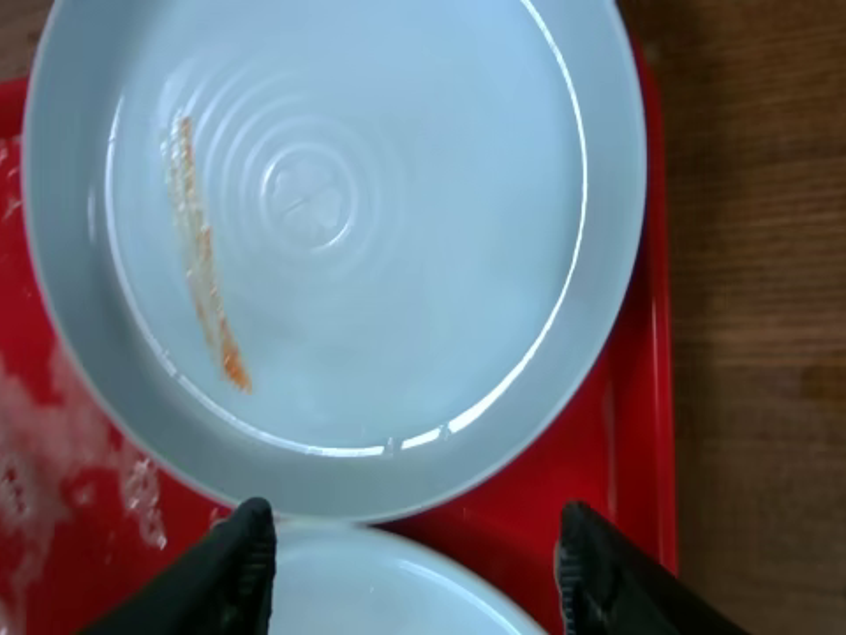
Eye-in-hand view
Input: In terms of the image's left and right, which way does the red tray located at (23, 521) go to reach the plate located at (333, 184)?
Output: Right.
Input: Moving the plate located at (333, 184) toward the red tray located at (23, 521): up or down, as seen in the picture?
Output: Down.
